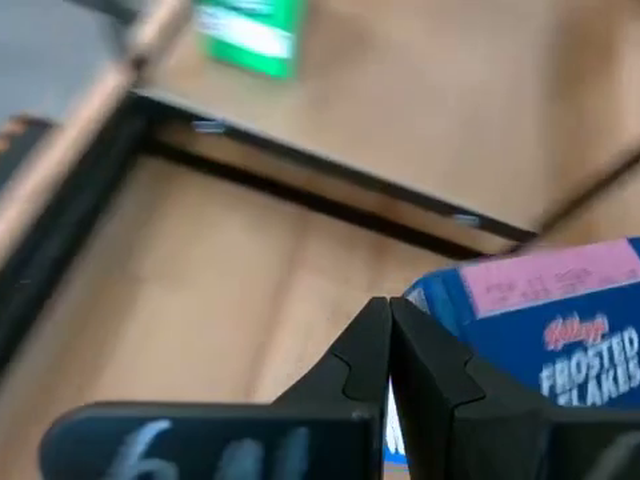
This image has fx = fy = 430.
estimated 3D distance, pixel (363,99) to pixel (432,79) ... 4.7 centimetres
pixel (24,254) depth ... 18.6 centimetres
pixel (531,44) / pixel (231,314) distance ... 25.0 centimetres
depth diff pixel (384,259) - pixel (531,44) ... -3.8 centimetres
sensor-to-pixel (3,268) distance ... 17.9 centimetres
